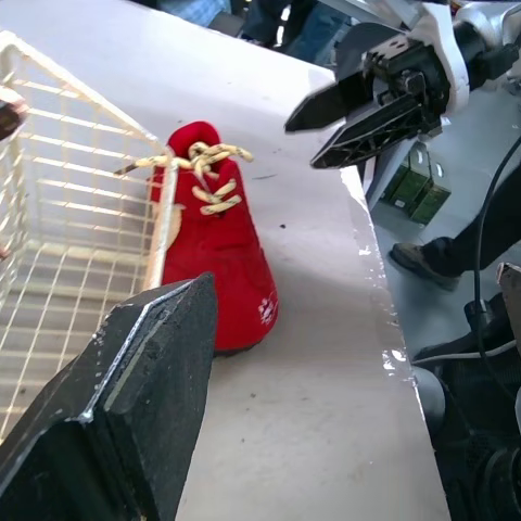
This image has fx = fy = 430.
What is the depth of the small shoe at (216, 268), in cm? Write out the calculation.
Real size ~ 14.7 cm
Edge pixels: (189, 124), (232, 352)
Size in pixels = sqrt((232 - 189)**2 + (352 - 124)**2) = 232 px
Depth = focal length * real size / size in pixels = 430 * 14.7 / 232 = 27.2 cm
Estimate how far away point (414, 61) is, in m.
0.26
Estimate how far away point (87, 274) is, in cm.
25.4
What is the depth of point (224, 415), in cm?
23.2
